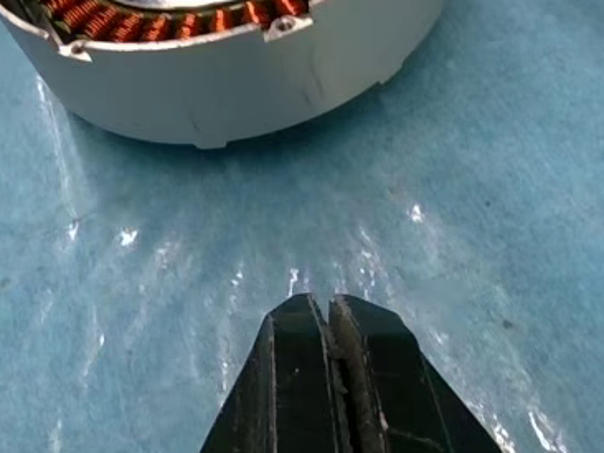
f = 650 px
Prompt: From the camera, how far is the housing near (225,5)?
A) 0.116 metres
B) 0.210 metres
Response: A

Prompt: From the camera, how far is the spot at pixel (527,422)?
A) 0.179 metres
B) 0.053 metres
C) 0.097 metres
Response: C

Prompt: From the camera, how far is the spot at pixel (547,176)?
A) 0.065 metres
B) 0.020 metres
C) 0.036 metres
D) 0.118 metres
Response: D

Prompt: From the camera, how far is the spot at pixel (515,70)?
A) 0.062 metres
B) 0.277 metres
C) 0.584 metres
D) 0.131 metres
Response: D

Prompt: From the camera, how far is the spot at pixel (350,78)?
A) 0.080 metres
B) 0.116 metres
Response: B

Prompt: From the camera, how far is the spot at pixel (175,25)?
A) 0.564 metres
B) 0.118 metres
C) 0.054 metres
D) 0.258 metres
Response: B

